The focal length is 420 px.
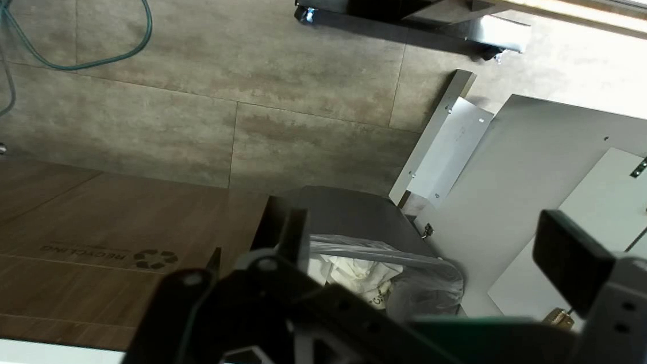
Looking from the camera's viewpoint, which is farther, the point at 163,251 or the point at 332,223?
the point at 332,223

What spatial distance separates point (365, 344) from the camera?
0.08 metres

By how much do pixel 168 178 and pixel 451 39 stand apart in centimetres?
94.9

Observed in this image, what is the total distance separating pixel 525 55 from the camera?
1.23m

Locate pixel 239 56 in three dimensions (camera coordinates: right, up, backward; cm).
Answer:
(-23.8, 35.9, -121.9)

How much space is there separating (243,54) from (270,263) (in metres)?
1.19

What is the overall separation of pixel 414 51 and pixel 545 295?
2.633 feet

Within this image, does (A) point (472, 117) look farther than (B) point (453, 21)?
Yes

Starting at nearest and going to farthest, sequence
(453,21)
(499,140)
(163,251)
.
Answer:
(163,251)
(453,21)
(499,140)

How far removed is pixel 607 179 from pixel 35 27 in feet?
4.66

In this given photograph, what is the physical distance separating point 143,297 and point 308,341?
66.7 cm

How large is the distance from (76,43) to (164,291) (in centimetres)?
134.4

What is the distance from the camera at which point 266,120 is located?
128.2 cm

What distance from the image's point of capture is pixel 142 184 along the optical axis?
1239 mm

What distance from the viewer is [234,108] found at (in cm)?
127.0

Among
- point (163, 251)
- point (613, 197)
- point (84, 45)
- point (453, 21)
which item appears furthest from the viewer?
point (84, 45)

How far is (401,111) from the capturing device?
4.180 feet

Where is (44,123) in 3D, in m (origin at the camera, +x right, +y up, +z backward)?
(-0.819, 0.173, -1.278)

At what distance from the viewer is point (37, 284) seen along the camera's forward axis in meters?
0.68

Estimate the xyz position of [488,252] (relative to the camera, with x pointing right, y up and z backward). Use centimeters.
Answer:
(33.7, -14.5, -84.6)

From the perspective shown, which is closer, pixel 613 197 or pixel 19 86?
pixel 613 197

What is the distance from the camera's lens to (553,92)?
1270mm

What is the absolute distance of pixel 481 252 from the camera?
0.87 metres
